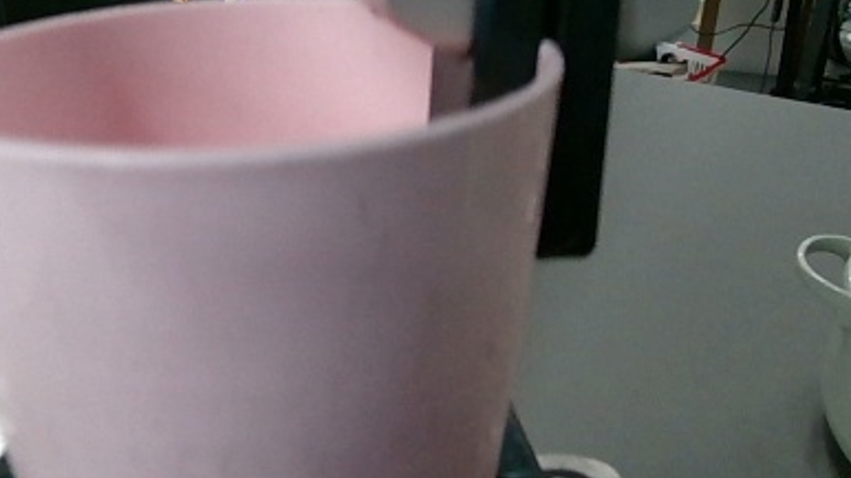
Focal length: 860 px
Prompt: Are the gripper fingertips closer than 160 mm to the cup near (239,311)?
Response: Yes

